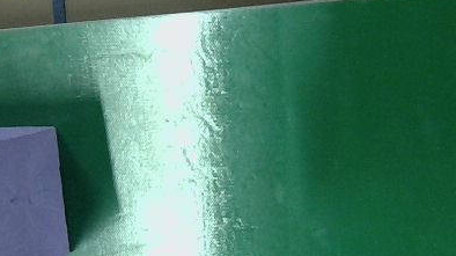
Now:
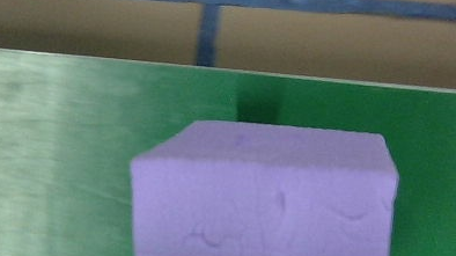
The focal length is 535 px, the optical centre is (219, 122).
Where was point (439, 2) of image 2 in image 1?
out of view
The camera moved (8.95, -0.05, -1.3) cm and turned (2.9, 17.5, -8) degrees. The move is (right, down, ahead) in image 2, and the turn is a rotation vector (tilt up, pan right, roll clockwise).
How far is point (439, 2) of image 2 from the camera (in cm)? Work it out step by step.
Same point in image 1: out of view, so can't triangulate
Estimated depth ≈ 26.5 cm
